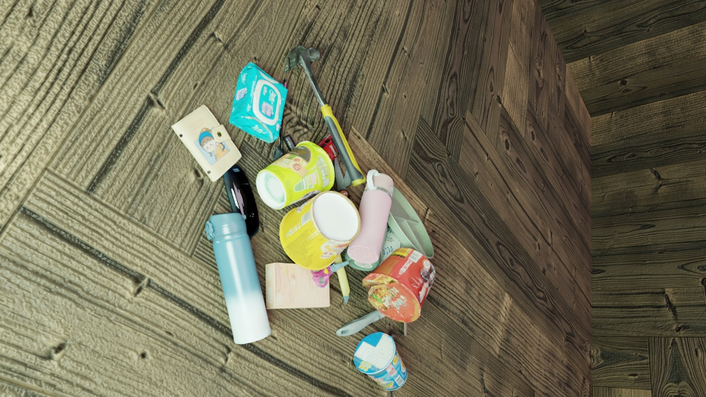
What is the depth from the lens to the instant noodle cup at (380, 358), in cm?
111.7
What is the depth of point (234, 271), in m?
0.822
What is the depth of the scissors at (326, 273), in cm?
104.2
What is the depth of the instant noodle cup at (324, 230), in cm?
97.7
